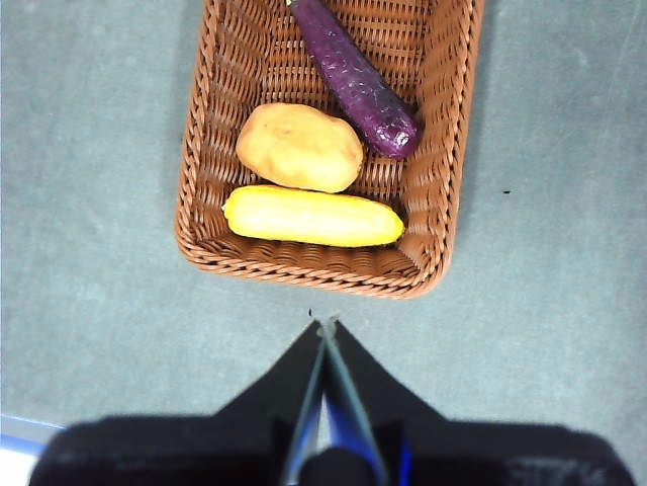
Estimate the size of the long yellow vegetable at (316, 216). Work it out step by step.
Physical size ≈ 13.3 cm
Edge pixels: (222, 207), (403, 226)
Size in pixels = sqrt((403 - 222)^2 + (226 - 207)^2) = 182 px
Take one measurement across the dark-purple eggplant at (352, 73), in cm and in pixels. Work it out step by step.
Physical size ≈ 3.2 cm
Edge pixels: (332, 90), (367, 61)
Size in pixels = sqrt((367 - 332)^2 + (90 - 61)^2) = 45 px
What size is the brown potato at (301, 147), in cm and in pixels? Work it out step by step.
Physical size ≈ 8.8 cm
Edge pixels: (243, 128), (361, 168)
Size in pixels = sqrt((361 - 243)^2 + (168 - 128)^2) = 125 px
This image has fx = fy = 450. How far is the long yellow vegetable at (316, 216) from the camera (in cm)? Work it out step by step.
Distance = focal length * physical size / size in pixels = 450 * 13.3 / 182 = 32.9 cm
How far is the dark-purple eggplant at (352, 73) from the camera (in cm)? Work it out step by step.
Distance = focal length * physical size / size in pixels = 450 * 3.2 / 45 = 32.0 cm
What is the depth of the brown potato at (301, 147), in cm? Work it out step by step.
Distance = focal length * physical size / size in pixels = 450 * 8.8 / 125 = 31.7 cm
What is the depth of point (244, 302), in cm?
37.6
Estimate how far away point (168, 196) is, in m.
0.383
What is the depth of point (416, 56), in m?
0.373
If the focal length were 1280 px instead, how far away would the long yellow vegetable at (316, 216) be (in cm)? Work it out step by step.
Distance = focal length * physical size / size in pixels = 1280 * 13.3 / 182 = 93.5 cm
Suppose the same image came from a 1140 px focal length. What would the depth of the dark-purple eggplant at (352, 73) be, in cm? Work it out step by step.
Distance = focal length * physical size / size in pixels = 1140 * 3.2 / 45 = 81.1 cm
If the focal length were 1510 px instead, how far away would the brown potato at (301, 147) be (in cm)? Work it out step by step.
Distance = focal length * physical size / size in pixels = 1510 * 8.8 / 125 = 106.3 cm
